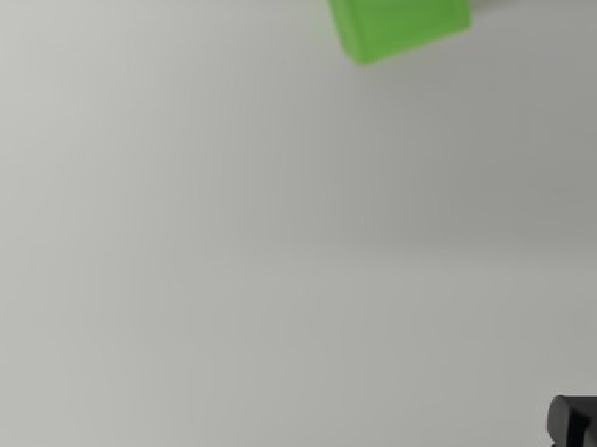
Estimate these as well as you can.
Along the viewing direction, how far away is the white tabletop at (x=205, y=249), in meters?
about 0.440 m
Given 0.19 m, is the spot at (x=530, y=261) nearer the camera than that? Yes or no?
no
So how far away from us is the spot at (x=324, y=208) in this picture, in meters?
about 0.437 m
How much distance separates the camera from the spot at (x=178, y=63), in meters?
about 0.406 m
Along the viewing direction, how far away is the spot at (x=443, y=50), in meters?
about 0.413 m
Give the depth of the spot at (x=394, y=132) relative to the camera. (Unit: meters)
about 0.426 m
